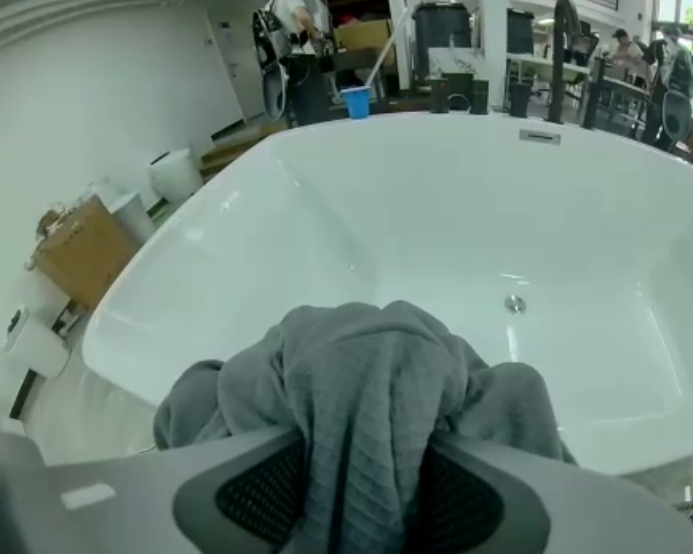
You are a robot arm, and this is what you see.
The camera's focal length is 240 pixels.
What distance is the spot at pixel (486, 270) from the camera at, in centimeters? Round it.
68 cm
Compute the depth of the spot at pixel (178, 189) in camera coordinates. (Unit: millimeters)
2296 mm
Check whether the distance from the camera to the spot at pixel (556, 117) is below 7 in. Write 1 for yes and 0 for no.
0
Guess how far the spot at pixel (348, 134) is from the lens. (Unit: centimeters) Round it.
58 cm
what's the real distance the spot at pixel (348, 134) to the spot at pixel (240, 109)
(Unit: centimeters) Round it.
409 cm
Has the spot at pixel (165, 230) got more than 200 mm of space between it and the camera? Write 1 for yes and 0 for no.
1
